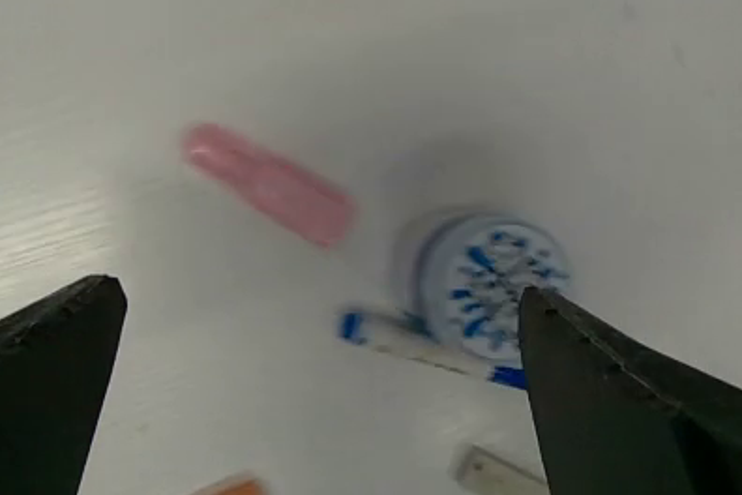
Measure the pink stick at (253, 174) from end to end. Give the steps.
True span ≈ 9.0 cm
Edges: (184, 135), (349, 228)
Apparent span = sqrt((349 - 184)^2 + (228 - 135)^2) = 189 px
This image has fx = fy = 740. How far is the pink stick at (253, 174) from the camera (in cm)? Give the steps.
Distance = focal length * true span / apparent span = 740 * 9.0 / 189 = 35.2 cm
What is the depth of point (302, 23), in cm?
35.6
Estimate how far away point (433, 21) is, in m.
0.369
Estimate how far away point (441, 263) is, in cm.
30.3
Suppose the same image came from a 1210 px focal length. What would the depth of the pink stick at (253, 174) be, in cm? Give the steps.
Distance = focal length * true span / apparent span = 1210 * 9.0 / 189 = 57.6 cm
